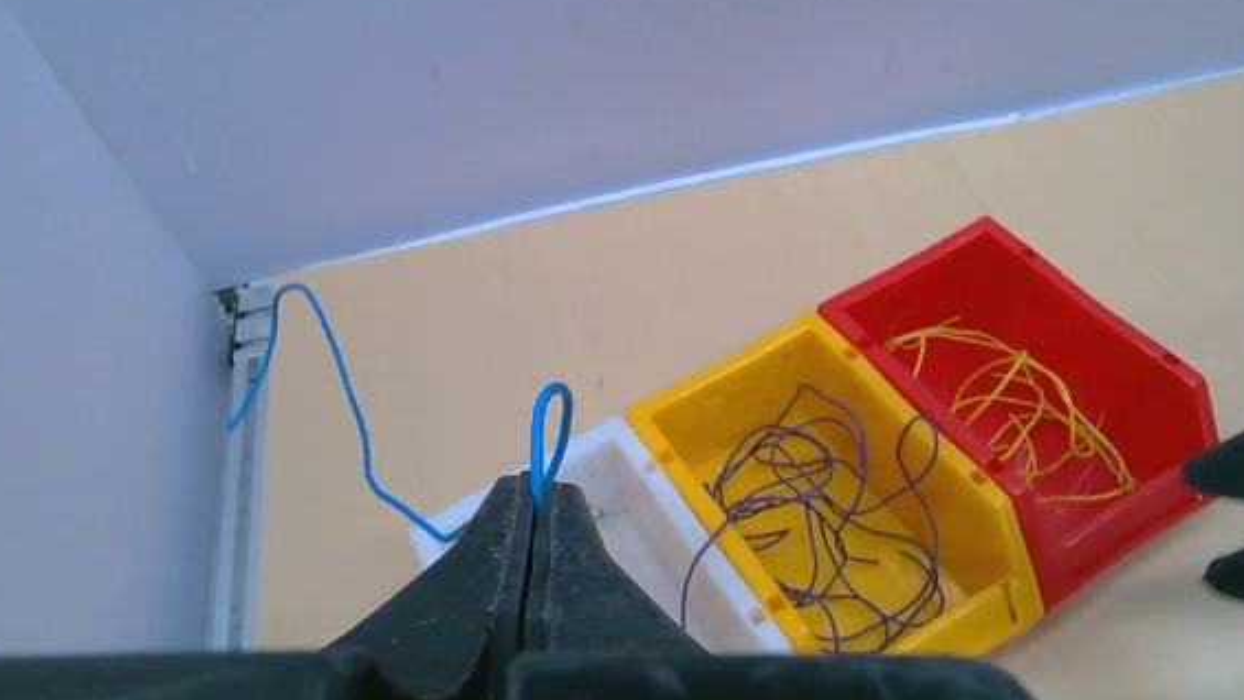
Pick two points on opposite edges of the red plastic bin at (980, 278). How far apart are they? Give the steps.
Actual size ≈ 18.3 cm
Edges: (936, 246), (1157, 534)
Size in pixels = √((1157 − 936)² + (534 − 246)²) = 363 px
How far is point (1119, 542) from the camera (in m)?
0.418
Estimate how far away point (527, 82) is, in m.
0.562
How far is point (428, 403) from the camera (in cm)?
55.4
